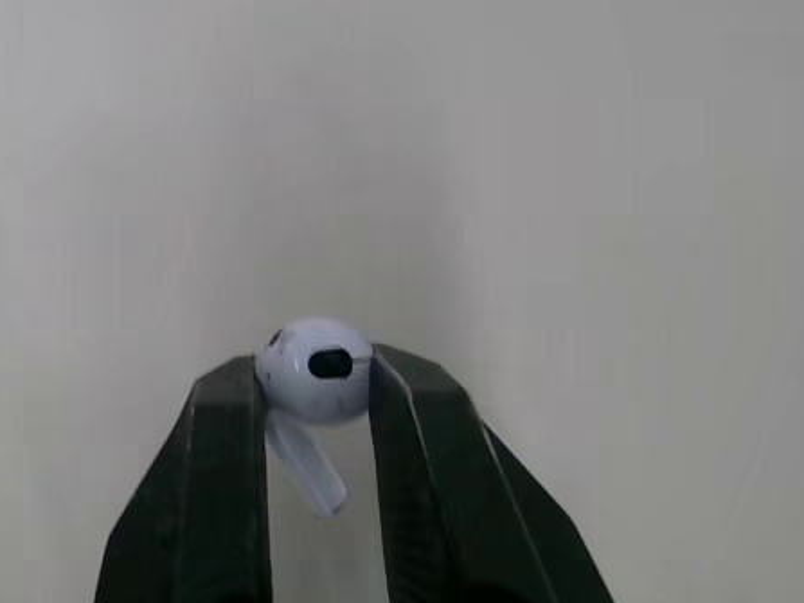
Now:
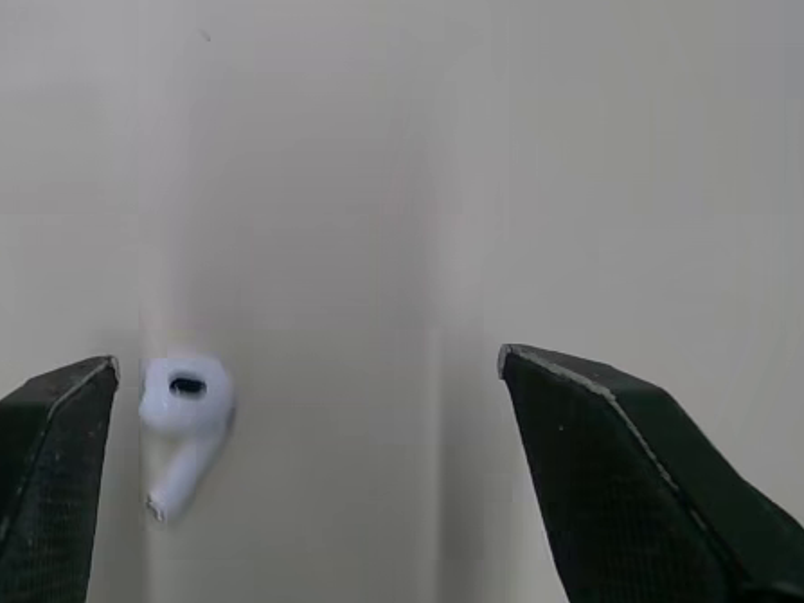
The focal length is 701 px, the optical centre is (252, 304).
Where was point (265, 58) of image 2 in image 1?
[121, 175]
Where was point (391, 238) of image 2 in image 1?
[278, 310]
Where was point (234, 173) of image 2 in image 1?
[118, 287]
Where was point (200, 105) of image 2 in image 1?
[72, 232]
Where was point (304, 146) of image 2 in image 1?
[177, 246]
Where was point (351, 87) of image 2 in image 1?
[208, 181]
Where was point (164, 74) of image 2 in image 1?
[33, 213]
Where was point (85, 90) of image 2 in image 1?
out of view
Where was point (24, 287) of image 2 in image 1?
out of view
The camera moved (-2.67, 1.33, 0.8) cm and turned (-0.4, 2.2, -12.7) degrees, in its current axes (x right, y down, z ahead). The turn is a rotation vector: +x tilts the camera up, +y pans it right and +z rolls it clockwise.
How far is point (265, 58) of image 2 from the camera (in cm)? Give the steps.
Match in image 1: (121, 175)
Lens distortion: small
Without the rotation = (121, 175) rotated by (0.4, -2.2, 12.7) degrees = (125, 140)
Shift in x = 125 − 265 = -140 px
Pixels from centre = 125 − 252 = -127 px
Depth = (focal length × move right − pixels from centre × move ahead) ÷ shift = (701 × (-2.67) − (-127) × 0.8) ÷ (-140) = (-1871.67 − (-101.6)) ÷ (-140) = -1770.07 ÷ (-140) = 12.6 cm
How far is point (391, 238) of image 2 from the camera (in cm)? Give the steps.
Match in image 1: (278, 310)
Lens distortion: small
Without the rotation = (278, 310) rotated by (0.4, -2.2, 12.7) degrees = (250, 308)
Shift in x = 250 − 391 = -141 px
Pixels from centre = 250 − 252 = -2 px
Depth = (focal length × move right − pixels from centre × move ahead) ÷ shift = (701 × (-2.67) − (-2) × 0.8) ÷ (-141) = (-1871.67 − (-1.6)) ÷ (-141) = -1870.07 ÷ (-141) = 13.3 cm
